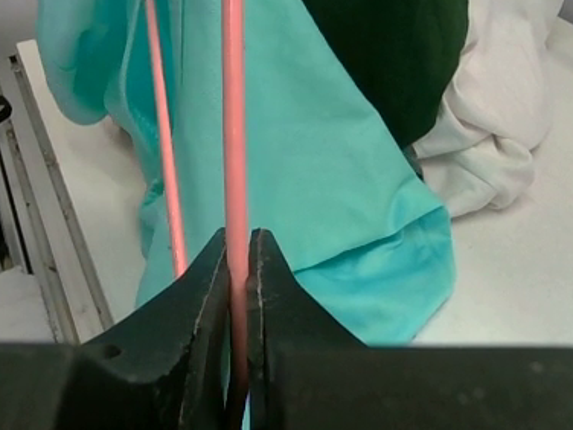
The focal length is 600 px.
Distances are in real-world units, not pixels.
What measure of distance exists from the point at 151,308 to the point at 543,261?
47.4 cm

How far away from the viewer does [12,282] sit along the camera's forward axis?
1.570ft

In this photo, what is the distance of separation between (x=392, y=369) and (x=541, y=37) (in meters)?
0.751

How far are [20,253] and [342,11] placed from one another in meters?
0.330

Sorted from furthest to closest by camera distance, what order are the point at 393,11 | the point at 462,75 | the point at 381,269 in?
the point at 462,75
the point at 381,269
the point at 393,11

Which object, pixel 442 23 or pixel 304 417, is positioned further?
pixel 442 23

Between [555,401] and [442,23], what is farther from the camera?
[442,23]

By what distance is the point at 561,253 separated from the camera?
20.14 inches

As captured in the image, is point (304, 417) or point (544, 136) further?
point (544, 136)

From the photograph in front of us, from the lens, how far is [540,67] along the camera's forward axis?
62.0cm

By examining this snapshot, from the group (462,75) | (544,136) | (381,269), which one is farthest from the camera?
(544,136)

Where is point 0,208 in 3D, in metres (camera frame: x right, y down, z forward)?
(-0.262, -0.006, 0.539)

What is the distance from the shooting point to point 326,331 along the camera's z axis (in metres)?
0.085

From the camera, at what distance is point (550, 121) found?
0.638 meters

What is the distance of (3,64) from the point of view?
764 mm

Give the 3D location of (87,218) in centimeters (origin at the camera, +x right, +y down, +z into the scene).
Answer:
(-18.0, 0.3, 53.5)

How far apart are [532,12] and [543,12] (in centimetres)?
5.4

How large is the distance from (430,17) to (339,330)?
397mm

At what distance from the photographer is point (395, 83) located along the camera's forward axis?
0.467 meters

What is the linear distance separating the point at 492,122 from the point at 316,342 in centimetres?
48.6

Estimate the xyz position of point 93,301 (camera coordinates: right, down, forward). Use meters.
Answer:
(-0.153, 0.068, 0.475)

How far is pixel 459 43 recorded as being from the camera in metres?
0.464

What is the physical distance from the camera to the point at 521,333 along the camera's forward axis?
0.453m
